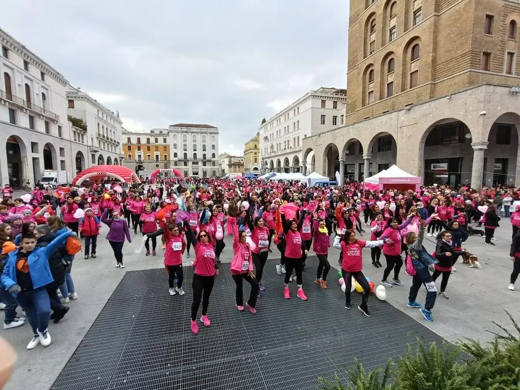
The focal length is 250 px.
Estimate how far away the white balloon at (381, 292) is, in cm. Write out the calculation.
Endpoints: (380, 284), (380, 300)
True span: about 34.2 cm
Apparent span = 300 - 284 = 16 px
Distance from the camera = focal length * true span / apparent span = 250 * 34.2 / 16 = 534.4 cm
